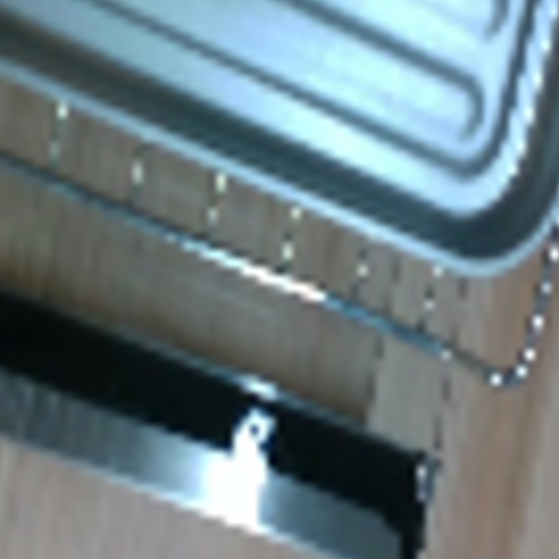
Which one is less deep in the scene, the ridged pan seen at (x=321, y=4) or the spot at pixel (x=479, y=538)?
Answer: ridged pan seen at (x=321, y=4)
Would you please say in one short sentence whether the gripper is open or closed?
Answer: I can't tell from this photo, as no gripper fingers can be clearly made out.
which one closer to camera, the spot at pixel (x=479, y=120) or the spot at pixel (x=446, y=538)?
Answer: spot at pixel (x=479, y=120)
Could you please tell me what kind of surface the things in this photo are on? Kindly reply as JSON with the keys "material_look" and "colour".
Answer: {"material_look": "wood grain", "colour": "light brown"}
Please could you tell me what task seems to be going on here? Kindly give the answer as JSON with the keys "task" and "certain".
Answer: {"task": "unclear from this single photo", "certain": false}
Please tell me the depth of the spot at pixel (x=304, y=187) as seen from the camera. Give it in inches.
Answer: 10.9
